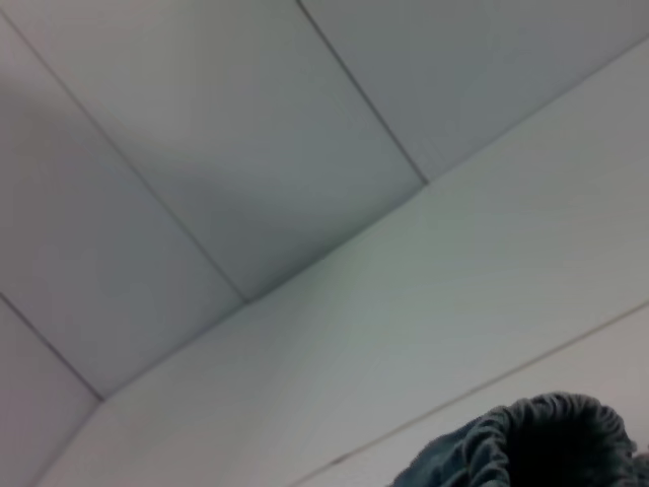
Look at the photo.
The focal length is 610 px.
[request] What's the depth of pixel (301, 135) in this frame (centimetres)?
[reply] 99 centimetres
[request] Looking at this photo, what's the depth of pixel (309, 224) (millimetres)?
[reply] 1037 millimetres
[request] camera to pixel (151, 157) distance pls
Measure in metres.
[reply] 1.04 metres
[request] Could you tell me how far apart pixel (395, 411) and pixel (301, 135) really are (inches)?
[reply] 24 inches
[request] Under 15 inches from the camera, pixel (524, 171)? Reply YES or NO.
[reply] NO
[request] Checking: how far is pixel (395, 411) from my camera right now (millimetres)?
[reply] 470 millimetres
